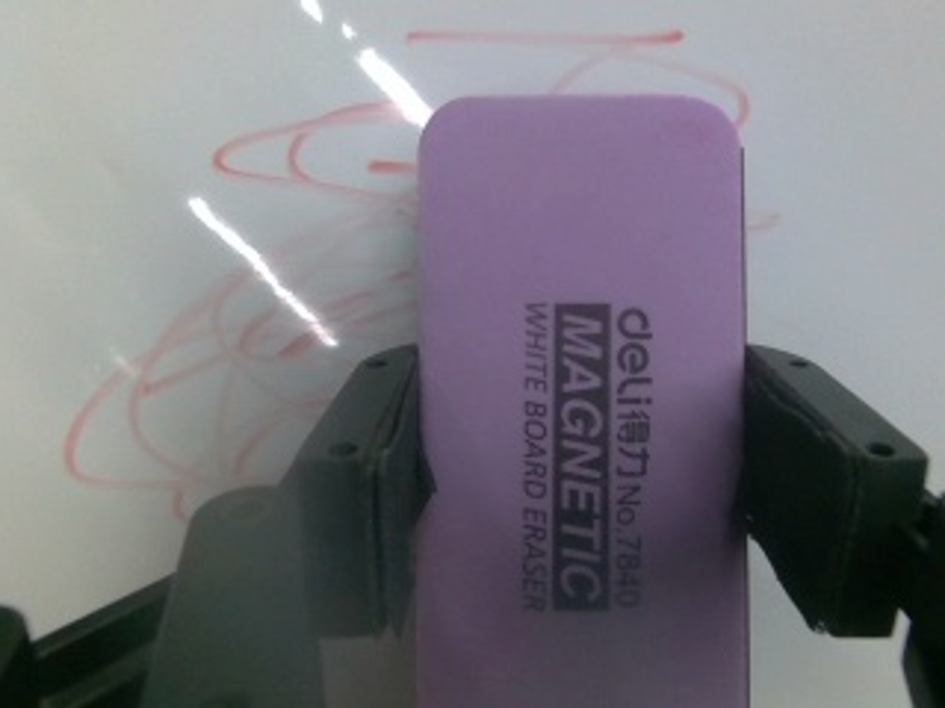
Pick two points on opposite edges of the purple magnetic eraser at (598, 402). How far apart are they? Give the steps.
Real size ≈ 4.3 cm
Edges: (423, 402), (739, 402)
Size in pixels = 739 - 423 = 316 px
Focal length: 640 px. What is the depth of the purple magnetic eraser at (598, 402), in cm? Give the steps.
Distance from the camera = focal length * real size / size in pixels = 640 * 4.3 / 316 = 8.7 cm
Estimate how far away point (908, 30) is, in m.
0.13
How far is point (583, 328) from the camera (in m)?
0.09
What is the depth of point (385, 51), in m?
0.12
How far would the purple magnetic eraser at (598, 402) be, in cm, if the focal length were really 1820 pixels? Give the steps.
Distance from the camera = focal length * real size / size in pixels = 1820 * 4.3 / 316 = 24.8 cm
